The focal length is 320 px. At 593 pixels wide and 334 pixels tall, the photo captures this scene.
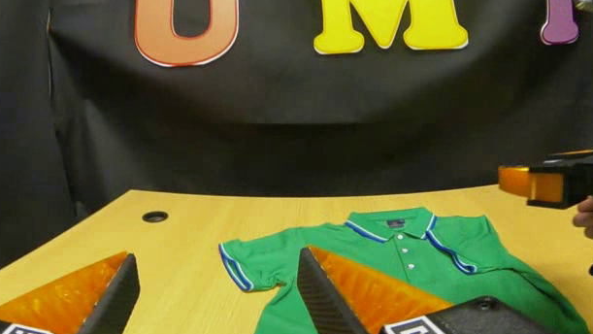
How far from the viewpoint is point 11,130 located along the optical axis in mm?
526

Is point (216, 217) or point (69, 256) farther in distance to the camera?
point (216, 217)

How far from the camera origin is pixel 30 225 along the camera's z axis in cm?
61.8

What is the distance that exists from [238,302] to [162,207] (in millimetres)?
345

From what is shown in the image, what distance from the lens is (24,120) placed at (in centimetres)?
55.8

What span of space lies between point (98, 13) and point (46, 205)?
2.039 feet

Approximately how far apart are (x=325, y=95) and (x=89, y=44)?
1.903ft

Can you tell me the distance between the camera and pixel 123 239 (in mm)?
477

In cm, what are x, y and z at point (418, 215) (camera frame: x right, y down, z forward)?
(22.5, 10.7, 53.8)

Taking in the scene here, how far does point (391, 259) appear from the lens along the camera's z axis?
0.43 metres

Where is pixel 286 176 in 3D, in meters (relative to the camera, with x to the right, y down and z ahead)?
(-0.021, 0.024, 0.702)

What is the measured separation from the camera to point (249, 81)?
612mm

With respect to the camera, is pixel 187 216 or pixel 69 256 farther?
pixel 187 216

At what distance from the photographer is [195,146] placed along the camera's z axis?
70.0 cm

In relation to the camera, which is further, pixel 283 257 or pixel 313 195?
pixel 313 195

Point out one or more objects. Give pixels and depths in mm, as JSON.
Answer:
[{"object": "wooden table", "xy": [170, 323], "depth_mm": 311}, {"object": "sleeve", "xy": [249, 262], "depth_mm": 434}]

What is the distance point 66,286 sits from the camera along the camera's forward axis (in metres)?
0.09

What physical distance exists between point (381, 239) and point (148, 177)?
59.0cm
